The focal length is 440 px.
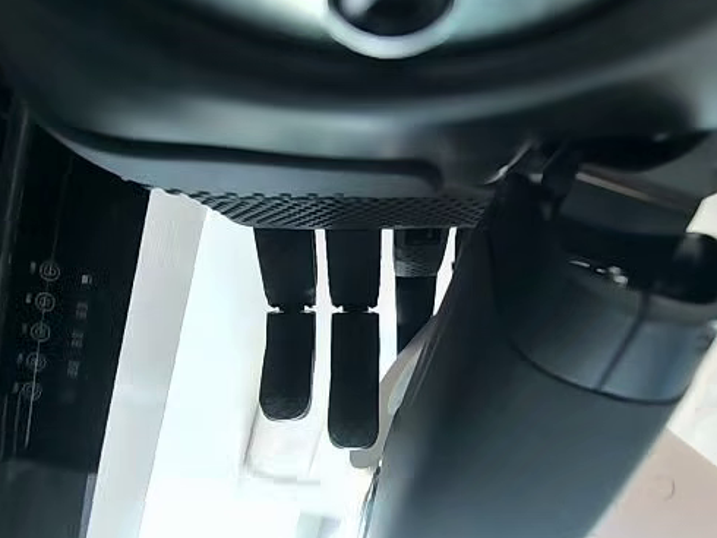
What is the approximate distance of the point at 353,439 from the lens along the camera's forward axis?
14.0 centimetres

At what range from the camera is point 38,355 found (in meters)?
0.374

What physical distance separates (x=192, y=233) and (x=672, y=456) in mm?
320

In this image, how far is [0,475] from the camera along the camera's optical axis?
375mm

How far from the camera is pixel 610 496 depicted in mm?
60

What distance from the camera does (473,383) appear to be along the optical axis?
61 millimetres

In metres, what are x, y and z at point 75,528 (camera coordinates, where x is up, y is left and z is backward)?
(-0.221, 0.241, -0.372)

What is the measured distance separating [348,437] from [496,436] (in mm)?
88

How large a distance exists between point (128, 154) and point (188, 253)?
297mm

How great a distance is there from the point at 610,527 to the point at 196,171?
7.58 inches

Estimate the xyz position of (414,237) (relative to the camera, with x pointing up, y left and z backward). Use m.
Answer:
(0.010, -0.019, -0.146)

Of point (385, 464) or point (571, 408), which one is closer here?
point (571, 408)

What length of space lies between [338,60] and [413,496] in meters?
0.068

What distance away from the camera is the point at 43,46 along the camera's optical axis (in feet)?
0.158

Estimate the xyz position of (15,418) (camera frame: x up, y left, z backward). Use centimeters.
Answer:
(-12.5, 28.4, -37.4)

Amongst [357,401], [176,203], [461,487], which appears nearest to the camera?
[461,487]

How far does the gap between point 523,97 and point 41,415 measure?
452 mm

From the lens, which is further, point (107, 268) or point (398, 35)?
point (107, 268)

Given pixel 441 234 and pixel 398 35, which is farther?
pixel 441 234

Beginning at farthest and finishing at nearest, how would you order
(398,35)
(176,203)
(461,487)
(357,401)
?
1. (176,203)
2. (357,401)
3. (461,487)
4. (398,35)

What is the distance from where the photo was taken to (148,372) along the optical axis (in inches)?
13.53

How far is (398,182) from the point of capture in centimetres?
6.1

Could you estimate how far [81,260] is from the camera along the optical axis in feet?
1.224
